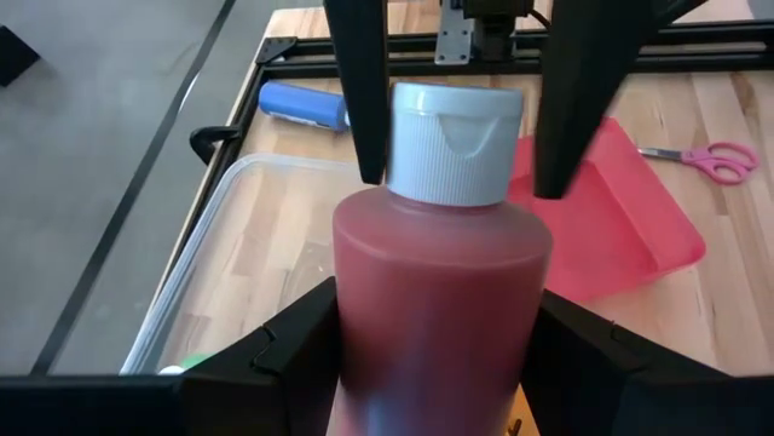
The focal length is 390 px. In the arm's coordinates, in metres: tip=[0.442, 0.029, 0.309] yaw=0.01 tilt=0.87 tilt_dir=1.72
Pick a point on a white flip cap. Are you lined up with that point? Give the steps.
White flip cap: pixel (454, 139)
Going straight down, the gripper lands at: (426, 290)
Error right in the image ≈ 0.010 m
Error up in the image ≈ 0.012 m
Image right, in the arm's axes = (cos(yaw), sin(yaw)) = (cos(0.01), sin(0.01)) = (1.000, 0.010)
Image up, in the arm's axes = (-sin(yaw), cos(yaw)) = (-0.010, 1.000)
Move = error right · image right + error up · image up = 0.010 · (1.000, 0.010) + 0.012 · (-0.010, 1.000) = (0.010, 0.012) m
Goal = tip + move = (0.442, 0.029) + (0.010, 0.012) = (0.452, 0.041) m
Length of the move = √(0.010² + 0.012²) = 0.016 m
Lined up (within 0.02 m)? 0.016 < 0.02, so yes
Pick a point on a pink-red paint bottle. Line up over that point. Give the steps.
Pink-red paint bottle: pixel (442, 291)
Going straight down, the gripper lands at: (426, 290)
Error right in the image ≈ 0.005 m
Error up in the image ≈ -0.014 m
Image right, in the arm's axes = (cos(yaw), sin(yaw)) = (cos(0.01), sin(0.01)) = (1.000, 0.010)
Image up, in the arm's axes = (-sin(yaw), cos(yaw)) = (-0.010, 1.000)
Move = error right · image right + error up · image up = 0.005 · (1.000, 0.010) + (-0.014) · (-0.010, 1.000) = (0.005, -0.014) m
Goal = tip + move = (0.442, 0.029) + (0.005, -0.014) = (0.447, 0.015) m
Length of the move = √(0.005² + (-0.014)²) = 0.015 m
Already lined up (within 0.02 m)? 0.015 < 0.02, so yes
